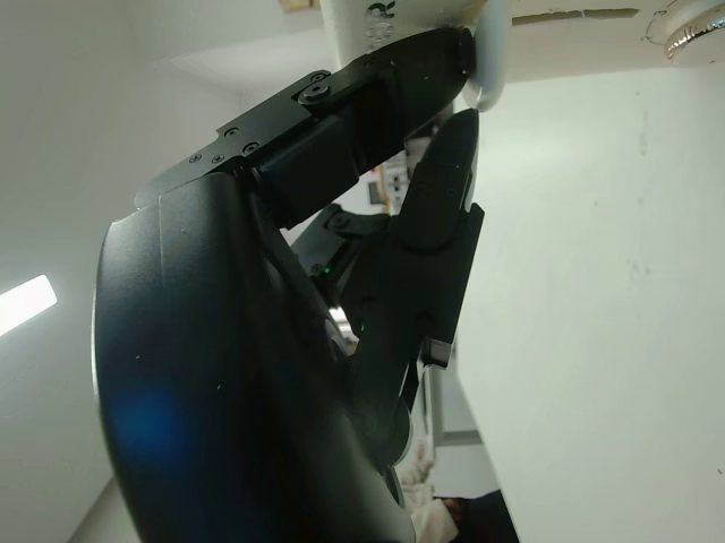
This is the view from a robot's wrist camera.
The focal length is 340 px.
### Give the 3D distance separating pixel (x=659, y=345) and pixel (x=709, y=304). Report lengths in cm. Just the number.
5.0

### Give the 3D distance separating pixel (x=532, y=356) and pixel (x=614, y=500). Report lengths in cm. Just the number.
16.0

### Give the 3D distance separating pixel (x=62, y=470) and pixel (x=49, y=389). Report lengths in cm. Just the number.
67.6

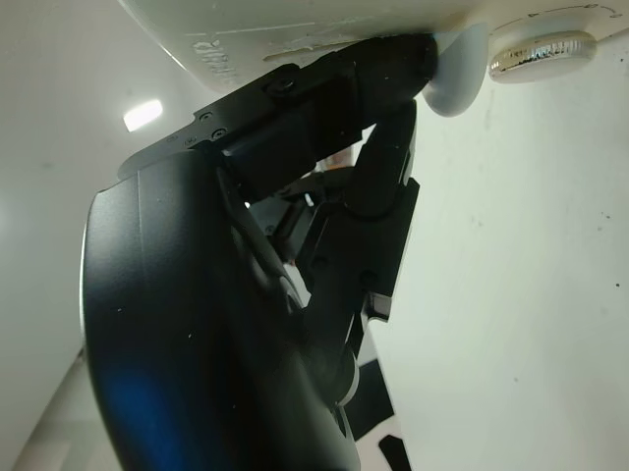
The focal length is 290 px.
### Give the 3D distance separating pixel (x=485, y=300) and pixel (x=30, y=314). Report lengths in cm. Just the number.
359.1

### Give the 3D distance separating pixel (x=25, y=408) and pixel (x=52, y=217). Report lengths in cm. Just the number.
179.7

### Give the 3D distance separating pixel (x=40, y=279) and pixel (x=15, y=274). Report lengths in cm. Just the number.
18.5

